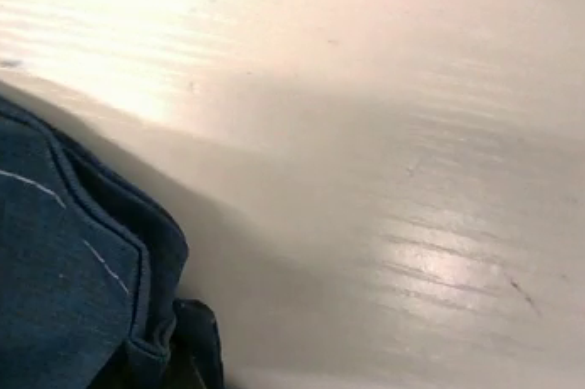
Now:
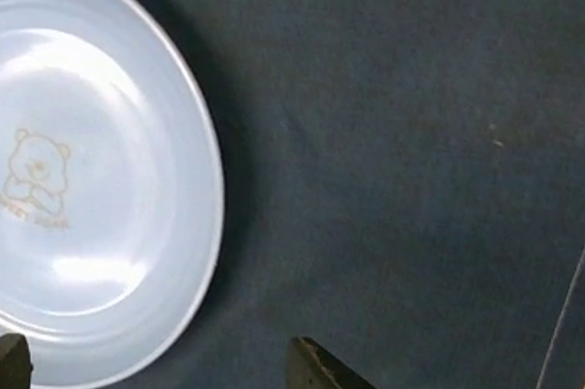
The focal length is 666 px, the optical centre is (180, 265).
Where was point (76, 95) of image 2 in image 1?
out of view
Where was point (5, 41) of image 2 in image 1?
out of view
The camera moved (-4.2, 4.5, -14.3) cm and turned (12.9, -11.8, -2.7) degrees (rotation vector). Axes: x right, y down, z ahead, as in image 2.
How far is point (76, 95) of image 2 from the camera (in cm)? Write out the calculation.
In image 1: out of view, so can't triangulate
Depth ≈ 29.8 cm
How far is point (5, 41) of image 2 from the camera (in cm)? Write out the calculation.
In image 1: out of view, so can't triangulate
Depth ≈ 30.1 cm
